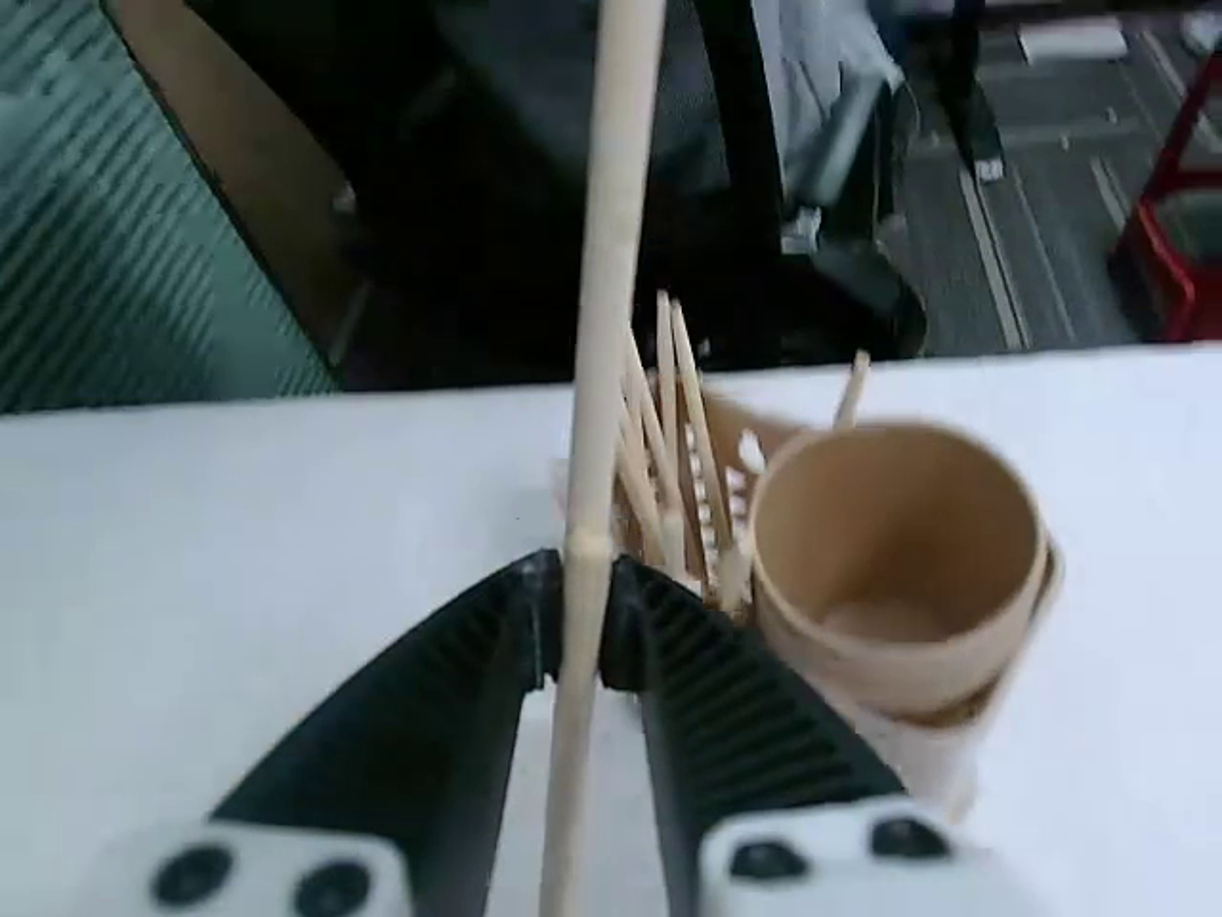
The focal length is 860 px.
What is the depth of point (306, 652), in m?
0.459
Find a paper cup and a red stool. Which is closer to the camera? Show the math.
Paper cup: pixel (902, 543), depth ≈ 29.9 cm
Red stool: pixel (1190, 287), depth ≈ 127.7 cm
Depths: 29.9 < 127.7
Answer: paper cup
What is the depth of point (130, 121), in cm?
92.5
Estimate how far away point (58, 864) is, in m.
0.408
